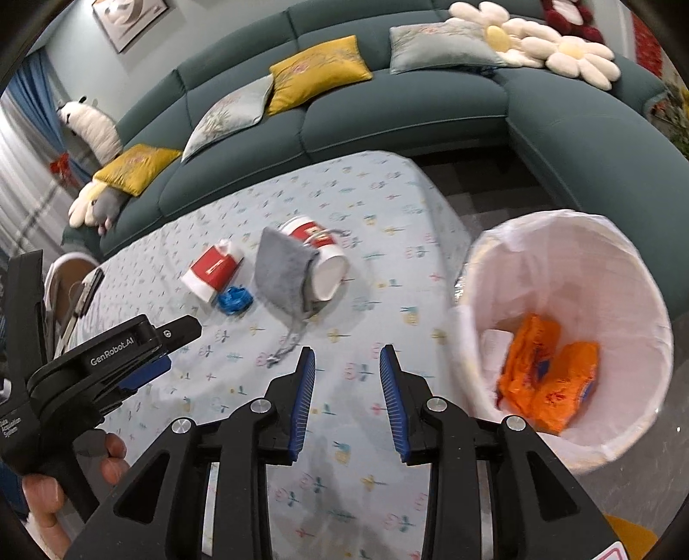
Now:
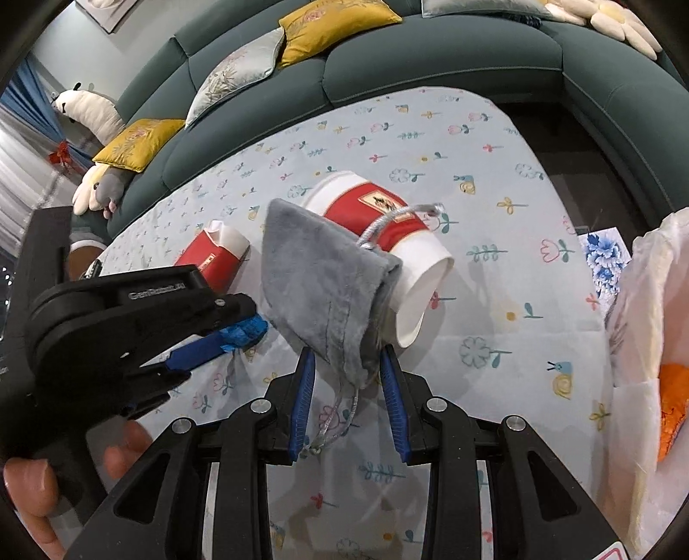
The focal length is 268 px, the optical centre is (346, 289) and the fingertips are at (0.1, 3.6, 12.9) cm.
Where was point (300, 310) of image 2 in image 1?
[275, 281]
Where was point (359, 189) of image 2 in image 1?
[307, 225]
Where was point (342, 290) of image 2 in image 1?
[295, 264]
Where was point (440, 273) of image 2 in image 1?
[341, 264]
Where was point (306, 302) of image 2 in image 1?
[279, 276]
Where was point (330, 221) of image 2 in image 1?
[292, 237]
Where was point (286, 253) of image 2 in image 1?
[270, 254]
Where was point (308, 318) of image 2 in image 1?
[279, 284]
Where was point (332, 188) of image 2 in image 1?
[293, 224]
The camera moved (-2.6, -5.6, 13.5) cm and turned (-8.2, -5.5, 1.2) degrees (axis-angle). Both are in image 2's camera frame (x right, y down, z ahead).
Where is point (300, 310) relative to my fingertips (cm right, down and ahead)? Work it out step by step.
Match in image 1: (275, 281)
Lens distortion: small
With the camera's turn undone = (275, 281) rotated by (8.2, 5.5, -1.2) degrees = (301, 244)
Parallax in y = 244 - 310 = -66 px
Pixels from centre = 244 - 289 = -45 px
Depth = (focal length * move down - pixels from centre * move ahead) / parallax = (268 * (-5.6) - (-45) * 13.5) / (-66) = (-1500.8 - (-607.5)) / (-66) = -893.3 / (-66) = 13.5 cm
Right of the camera = (x - centre x) * depth / focal length = (300 - 346) * 13.5 / 268 = -2.3 cm
Down from the camera = (y - centre y) * depth / focal length = (310 - 289) * 13.5 / 268 = 1.1 cm
From the fingertips = (right, down, depth) - fingertips = (-2.3, 1.1, 13.5) - (0.1, 3.6, 12.9) = (-2.4, -2.5, 0.6) cm
Would the fingertips close on that exact spot? no
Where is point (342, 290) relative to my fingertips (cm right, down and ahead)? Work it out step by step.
Match in image 1: (295, 264)
Lens distortion: small
With the camera's turn undone = (295, 264) rotated by (8.2, 5.5, -1.2) degrees = (319, 226)
Parallax in y = 226 - 290 = -64 px
Pixels from centre = 226 - 289 = -63 px
Depth = (focal length * move down - pixels from centre * move ahead) / parallax = (268 * (-5.6) - (-63) * 13.5) / (-64) = (-1500.8 - (-850.5)) / (-64) = -650.3 / (-64) = 10.2 cm
Right of the camera = (x - centre x) * depth / focal length = (342 - 346) * 10.2 / 268 = -0.2 cm
Down from the camera = (y - centre y) * depth / focal length = (290 - 289) * 10.2 / 268 = 0.0 cm
From the fingertips = (right, down, depth) - fingertips = (-0.2, 0.0, 10.2) - (0.1, 3.6, 12.9) = (-0.3, -3.6, -2.7) cm
Would the fingertips close on that exact spot? no
